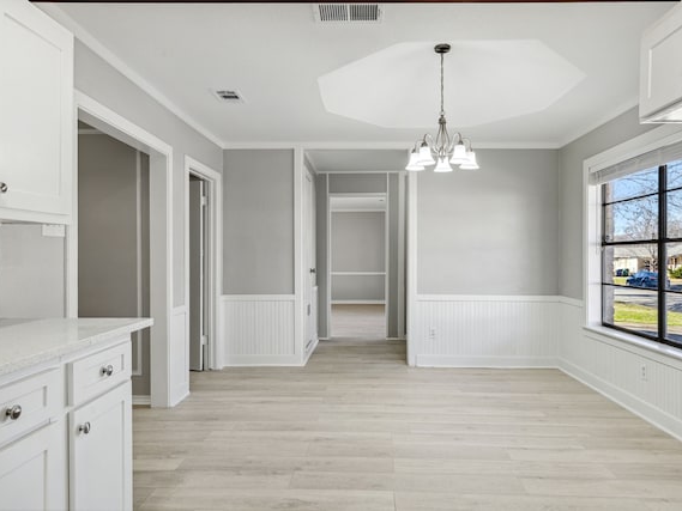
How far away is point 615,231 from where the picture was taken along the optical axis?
402cm

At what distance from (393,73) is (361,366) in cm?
305

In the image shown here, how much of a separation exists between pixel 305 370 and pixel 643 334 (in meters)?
3.11

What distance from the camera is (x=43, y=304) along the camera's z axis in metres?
2.24

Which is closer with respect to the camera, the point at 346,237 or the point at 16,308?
the point at 16,308

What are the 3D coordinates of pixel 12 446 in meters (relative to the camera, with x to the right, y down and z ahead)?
(-0.89, 0.52, 1.28)

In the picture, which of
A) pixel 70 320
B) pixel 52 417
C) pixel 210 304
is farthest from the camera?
pixel 210 304

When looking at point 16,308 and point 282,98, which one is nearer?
point 16,308

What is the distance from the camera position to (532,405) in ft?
12.0

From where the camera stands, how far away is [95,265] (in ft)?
12.6

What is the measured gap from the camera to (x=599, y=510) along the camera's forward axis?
2.15 metres

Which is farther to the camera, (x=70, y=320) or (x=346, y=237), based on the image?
(x=346, y=237)

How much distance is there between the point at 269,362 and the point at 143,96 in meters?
2.95

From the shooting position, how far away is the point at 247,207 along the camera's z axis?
5094 mm

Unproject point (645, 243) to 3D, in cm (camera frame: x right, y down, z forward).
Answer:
(238, -9, 353)

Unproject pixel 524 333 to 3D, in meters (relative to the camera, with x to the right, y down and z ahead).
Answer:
(1.99, 0.84, 4.94)

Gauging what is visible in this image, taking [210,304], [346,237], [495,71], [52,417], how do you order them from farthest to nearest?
[346,237] → [210,304] → [495,71] → [52,417]

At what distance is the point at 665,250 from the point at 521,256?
5.67 ft

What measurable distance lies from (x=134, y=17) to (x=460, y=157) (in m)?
2.06

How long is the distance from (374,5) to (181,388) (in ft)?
10.8

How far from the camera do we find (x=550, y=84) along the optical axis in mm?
3338

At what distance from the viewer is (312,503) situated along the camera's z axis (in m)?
2.26

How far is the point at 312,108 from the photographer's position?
151 inches
